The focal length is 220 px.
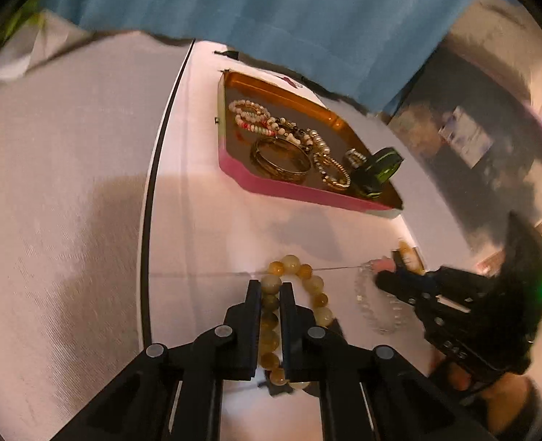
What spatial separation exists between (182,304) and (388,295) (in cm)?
17.3

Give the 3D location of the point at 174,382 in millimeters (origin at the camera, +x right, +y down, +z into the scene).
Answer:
(-34, 57, 59)

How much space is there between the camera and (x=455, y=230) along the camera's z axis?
0.43m

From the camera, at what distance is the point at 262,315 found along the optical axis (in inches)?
4.55

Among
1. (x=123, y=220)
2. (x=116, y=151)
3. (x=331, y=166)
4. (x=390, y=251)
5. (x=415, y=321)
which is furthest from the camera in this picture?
(x=331, y=166)

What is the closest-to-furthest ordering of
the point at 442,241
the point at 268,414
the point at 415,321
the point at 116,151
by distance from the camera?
the point at 268,414, the point at 116,151, the point at 415,321, the point at 442,241

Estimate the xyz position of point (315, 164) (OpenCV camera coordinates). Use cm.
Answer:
(5.2, -6.6, 25.1)

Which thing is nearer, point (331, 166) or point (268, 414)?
point (268, 414)

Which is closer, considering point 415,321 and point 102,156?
point 102,156

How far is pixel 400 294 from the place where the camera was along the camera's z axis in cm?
15.7

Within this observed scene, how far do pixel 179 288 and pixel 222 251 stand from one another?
36mm

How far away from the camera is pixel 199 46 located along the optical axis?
1.350 feet

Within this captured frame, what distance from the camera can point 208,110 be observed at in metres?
0.23

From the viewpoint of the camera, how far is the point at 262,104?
30.6 cm

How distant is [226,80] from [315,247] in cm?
29.3

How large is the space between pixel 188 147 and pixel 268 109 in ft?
0.57

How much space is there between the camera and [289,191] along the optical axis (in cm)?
18.5

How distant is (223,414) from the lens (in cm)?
7.7

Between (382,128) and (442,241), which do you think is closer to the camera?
(442,241)

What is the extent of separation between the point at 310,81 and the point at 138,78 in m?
0.46

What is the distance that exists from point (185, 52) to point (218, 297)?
19.14 inches

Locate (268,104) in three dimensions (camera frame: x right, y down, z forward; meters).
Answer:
(-0.004, -0.181, 0.317)

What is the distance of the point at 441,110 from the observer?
0.47m
